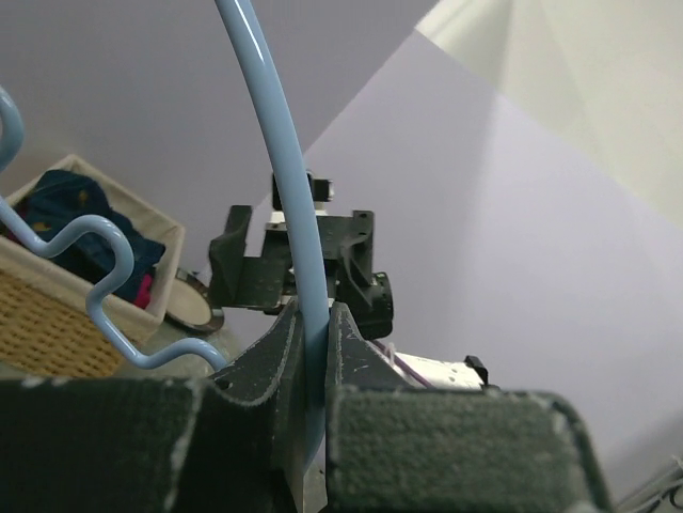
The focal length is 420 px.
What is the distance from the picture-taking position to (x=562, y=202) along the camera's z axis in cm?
88.2

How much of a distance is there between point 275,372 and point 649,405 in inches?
36.74

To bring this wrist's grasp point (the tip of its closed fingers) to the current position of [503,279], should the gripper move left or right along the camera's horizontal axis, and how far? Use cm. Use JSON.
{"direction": "right", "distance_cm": 35.6}

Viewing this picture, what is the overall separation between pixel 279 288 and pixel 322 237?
0.064m

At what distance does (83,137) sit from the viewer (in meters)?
0.759

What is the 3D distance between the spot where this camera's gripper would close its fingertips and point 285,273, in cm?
23.2

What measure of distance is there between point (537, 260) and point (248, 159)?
2.318 ft

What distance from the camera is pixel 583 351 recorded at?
2.685ft

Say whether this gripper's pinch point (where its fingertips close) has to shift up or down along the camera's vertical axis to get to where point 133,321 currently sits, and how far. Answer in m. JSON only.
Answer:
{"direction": "down", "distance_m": 0.070}

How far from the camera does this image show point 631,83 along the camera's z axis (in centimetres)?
90.2

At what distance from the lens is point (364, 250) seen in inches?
14.49

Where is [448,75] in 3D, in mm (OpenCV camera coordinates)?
(267, -451, 1021)

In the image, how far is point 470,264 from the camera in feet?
3.033

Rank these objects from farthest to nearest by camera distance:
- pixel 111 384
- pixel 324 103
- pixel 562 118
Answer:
pixel 324 103 → pixel 562 118 → pixel 111 384

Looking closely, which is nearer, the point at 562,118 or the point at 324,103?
the point at 562,118

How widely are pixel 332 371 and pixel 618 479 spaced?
933mm

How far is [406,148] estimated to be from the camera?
1028 mm

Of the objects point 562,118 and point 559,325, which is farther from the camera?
point 562,118

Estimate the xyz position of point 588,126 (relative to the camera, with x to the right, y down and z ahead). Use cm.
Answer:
(55.1, -29.4, 91.7)

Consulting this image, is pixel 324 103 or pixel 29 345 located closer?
pixel 29 345

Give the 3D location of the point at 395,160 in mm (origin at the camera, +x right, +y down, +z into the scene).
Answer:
(137, -243, 1033)

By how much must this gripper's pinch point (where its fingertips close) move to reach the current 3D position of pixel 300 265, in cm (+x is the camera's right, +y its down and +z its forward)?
(-0.5, -1.6, -3.4)

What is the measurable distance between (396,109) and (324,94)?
184 millimetres

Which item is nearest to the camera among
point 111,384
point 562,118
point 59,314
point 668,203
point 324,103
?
point 111,384

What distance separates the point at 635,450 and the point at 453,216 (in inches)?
22.36

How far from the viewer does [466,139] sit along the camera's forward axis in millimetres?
978

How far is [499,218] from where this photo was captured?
3.018ft
